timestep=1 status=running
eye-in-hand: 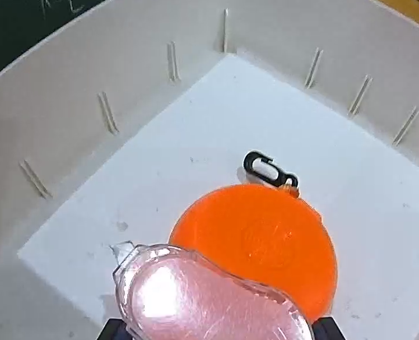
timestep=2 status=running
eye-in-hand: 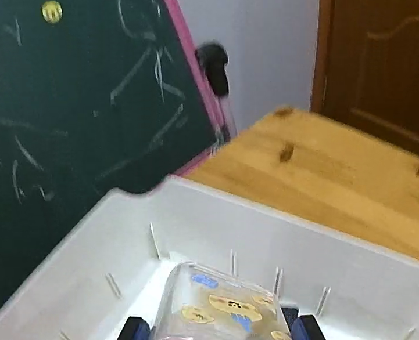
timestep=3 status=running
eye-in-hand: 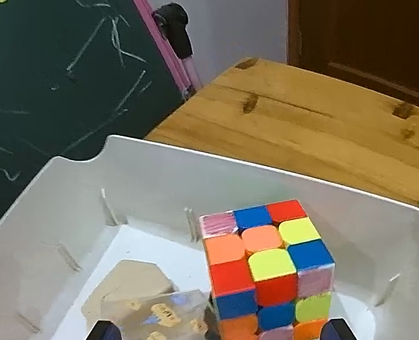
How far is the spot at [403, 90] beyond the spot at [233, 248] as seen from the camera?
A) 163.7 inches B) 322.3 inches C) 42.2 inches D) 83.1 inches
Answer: C)
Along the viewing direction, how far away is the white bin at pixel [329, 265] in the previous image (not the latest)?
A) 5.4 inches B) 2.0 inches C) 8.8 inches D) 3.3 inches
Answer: C)
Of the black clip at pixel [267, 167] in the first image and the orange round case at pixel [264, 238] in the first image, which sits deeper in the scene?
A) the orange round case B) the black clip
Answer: B)
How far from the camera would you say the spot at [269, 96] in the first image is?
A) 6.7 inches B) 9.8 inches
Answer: B)
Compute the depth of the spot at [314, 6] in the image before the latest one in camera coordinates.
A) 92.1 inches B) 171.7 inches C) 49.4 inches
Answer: C)
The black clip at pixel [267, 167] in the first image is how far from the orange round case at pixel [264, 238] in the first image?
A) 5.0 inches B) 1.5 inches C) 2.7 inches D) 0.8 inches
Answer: C)
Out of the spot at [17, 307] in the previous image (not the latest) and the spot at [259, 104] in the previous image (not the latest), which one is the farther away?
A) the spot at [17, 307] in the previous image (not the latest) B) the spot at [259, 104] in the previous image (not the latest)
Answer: B)
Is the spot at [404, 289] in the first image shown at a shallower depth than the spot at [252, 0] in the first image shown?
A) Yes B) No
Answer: A)
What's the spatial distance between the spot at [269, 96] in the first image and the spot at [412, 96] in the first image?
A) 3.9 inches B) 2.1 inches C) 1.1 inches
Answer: A)
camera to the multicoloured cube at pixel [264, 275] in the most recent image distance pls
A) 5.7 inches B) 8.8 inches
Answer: A)
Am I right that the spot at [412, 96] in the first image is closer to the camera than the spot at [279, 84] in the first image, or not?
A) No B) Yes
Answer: B)
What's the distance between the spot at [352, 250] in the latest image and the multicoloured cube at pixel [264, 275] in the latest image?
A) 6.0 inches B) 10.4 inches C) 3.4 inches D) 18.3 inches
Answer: C)
